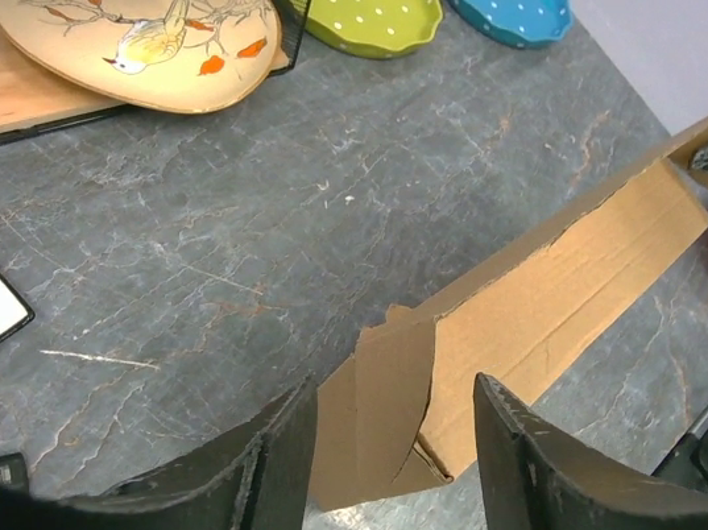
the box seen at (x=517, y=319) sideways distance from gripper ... Right 5.2 cm.
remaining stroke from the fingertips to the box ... 6.0 cm.
